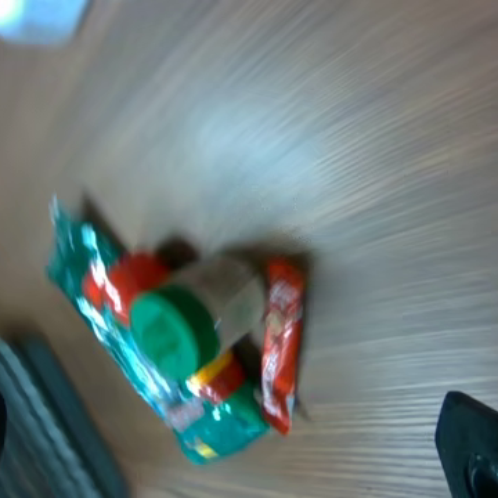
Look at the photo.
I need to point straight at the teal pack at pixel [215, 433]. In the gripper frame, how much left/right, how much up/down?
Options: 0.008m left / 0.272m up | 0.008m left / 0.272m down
0.008m left / 0.272m down
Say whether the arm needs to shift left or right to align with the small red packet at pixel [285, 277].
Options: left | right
right
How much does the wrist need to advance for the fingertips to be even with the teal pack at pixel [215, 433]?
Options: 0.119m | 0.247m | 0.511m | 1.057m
0.247m
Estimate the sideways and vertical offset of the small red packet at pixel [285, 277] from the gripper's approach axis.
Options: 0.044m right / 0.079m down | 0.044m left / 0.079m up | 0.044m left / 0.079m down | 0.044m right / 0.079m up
0.044m right / 0.079m down
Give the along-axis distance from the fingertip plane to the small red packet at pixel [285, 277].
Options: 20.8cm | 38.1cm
20.8cm
